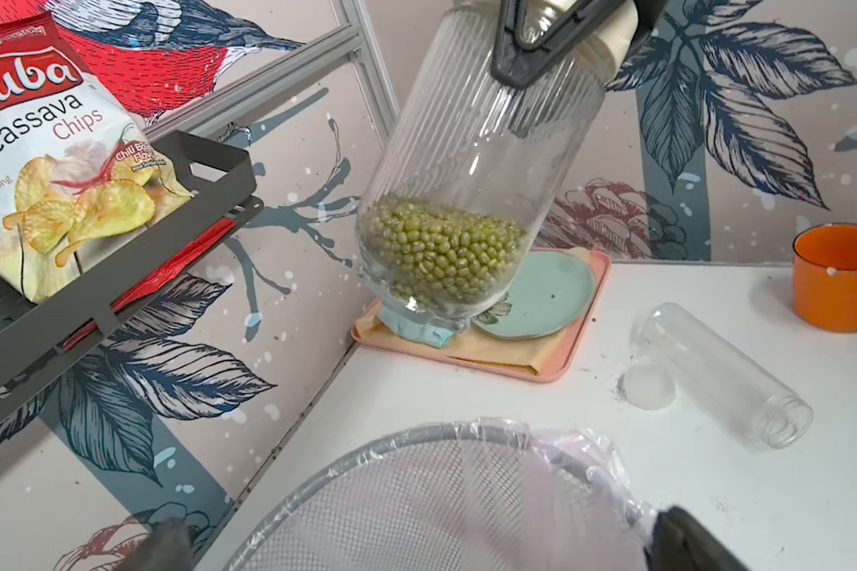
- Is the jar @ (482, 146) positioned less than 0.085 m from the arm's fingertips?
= no
